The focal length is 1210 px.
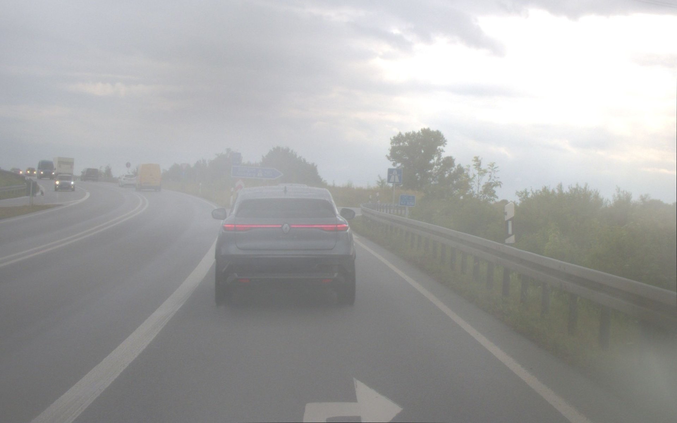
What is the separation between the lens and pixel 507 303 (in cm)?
1594

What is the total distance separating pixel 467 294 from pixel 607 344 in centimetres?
507

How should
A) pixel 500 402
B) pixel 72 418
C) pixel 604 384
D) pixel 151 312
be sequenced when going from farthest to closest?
pixel 151 312, pixel 604 384, pixel 500 402, pixel 72 418

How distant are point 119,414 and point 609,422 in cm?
319

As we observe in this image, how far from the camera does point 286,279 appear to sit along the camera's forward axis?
45.6ft

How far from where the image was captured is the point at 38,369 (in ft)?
31.8

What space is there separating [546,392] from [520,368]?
119 cm

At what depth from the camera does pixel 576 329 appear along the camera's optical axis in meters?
13.2

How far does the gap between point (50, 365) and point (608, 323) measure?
697 centimetres

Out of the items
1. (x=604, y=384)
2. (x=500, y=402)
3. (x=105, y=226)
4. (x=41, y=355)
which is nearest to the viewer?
(x=500, y=402)

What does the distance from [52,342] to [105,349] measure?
0.79m

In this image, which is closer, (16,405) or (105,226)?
(16,405)

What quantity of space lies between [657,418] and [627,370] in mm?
2045

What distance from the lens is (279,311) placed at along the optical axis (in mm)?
13918

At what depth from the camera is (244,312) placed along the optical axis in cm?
1388

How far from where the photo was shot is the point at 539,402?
848 centimetres

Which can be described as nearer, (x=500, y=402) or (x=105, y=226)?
(x=500, y=402)

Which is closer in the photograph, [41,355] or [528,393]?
[528,393]

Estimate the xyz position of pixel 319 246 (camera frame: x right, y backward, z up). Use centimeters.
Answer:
(-19, -1391, -45)

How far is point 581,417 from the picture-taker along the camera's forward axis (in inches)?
313

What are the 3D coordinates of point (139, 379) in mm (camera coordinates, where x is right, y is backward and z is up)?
(-1564, -9583, -1356)

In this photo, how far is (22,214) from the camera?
48.1 metres

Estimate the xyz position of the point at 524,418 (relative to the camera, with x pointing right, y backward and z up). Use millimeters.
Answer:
(1241, -7962, -1385)
